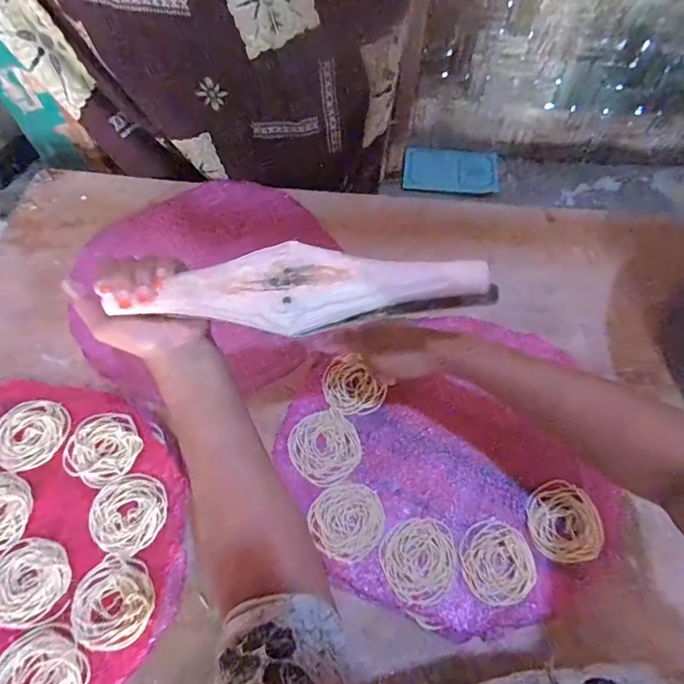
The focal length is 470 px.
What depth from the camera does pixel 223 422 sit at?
391mm

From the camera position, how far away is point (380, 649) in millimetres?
445

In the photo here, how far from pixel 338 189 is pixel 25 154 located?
56.1 cm

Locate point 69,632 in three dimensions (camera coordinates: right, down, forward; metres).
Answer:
(-0.248, 0.264, 0.429)

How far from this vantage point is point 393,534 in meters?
0.48

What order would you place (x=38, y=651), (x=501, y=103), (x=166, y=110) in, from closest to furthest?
(x=38, y=651)
(x=166, y=110)
(x=501, y=103)

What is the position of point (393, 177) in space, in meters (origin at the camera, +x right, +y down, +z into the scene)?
(0.087, -0.281, 0.807)

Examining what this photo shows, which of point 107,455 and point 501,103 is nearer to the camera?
point 107,455

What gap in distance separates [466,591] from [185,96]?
2.161 feet

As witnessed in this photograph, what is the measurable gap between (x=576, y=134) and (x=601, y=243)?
0.832ft

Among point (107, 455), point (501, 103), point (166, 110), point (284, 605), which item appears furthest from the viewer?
point (501, 103)

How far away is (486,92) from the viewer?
746mm

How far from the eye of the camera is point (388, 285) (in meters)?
0.35

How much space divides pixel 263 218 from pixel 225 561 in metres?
0.46

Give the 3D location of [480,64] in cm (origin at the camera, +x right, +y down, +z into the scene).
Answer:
(20.8, -41.8, 71.1)

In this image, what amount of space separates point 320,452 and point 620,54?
706mm

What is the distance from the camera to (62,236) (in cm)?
64.8

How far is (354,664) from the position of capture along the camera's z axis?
438 mm

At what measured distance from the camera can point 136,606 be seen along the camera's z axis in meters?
0.44

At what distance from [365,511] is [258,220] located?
417mm

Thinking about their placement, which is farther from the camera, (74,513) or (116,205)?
(116,205)

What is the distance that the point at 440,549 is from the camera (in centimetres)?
47.8

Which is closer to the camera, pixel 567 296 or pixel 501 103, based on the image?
pixel 567 296
